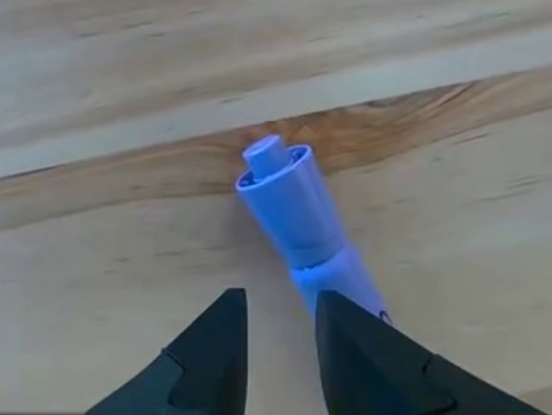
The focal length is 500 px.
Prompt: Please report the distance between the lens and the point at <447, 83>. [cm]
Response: Looks like 11.9cm.

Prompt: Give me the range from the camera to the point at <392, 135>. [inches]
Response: It's about 4.8in away.

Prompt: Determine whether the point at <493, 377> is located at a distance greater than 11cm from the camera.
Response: Yep.

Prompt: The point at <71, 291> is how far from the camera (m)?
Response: 0.122m or so.

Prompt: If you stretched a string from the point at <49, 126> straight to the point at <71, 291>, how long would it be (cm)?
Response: Around 4.2cm, point to point.

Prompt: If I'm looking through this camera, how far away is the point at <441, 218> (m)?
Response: About 0.130m from the camera.

